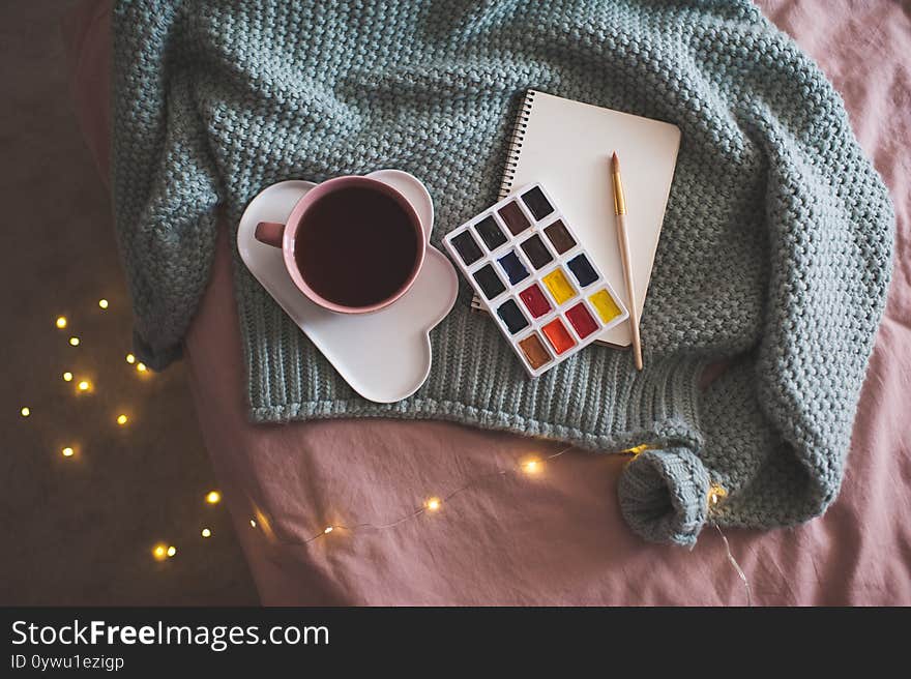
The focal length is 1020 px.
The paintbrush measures 6mm across.
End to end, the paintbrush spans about 156mm.
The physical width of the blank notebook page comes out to 133mm.
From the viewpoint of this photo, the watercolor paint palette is 721mm away.
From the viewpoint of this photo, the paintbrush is 728mm away.
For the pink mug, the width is 92mm.
